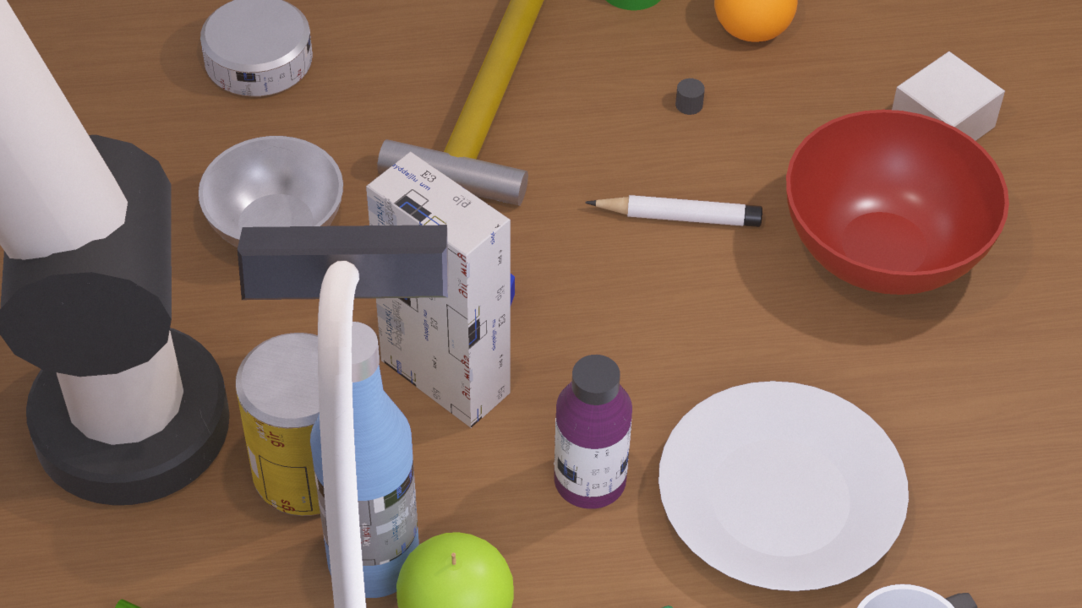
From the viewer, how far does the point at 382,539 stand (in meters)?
1.201

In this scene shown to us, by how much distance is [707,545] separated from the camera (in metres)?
1.261

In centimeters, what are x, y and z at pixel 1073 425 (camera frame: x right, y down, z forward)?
(36.6, 8.3, 134.4)

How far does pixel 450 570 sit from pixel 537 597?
0.289ft

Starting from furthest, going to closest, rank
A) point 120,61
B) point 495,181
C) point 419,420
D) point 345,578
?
1. point 120,61
2. point 495,181
3. point 419,420
4. point 345,578

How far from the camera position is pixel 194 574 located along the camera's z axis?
126.2 cm

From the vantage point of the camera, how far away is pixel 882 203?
146.0cm

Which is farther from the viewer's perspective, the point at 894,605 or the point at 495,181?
the point at 495,181

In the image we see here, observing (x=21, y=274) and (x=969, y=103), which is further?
(x=969, y=103)

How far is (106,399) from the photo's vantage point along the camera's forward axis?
1.243 metres

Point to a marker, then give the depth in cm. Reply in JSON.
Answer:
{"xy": [684, 210], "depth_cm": 144.3}

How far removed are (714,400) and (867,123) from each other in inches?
10.30

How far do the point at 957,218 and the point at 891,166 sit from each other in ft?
0.209

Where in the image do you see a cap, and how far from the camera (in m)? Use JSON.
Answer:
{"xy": [690, 96], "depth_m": 1.509}

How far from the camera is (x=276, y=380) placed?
4.014ft

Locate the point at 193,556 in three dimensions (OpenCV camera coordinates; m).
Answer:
(-0.226, 0.164, 1.271)

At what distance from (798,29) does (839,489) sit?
17.52 inches

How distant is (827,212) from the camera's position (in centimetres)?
144.8

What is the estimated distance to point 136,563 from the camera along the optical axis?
1.267m
